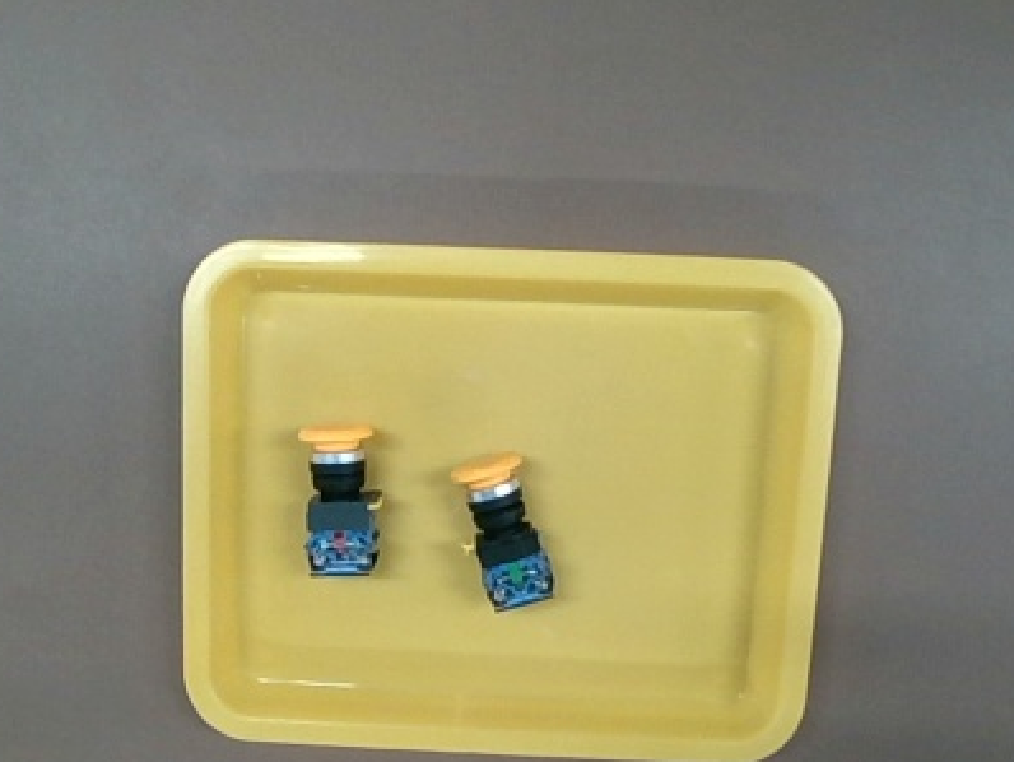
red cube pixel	Not in view.
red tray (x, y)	No red tray visible.
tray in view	1.
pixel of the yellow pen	Not visible.
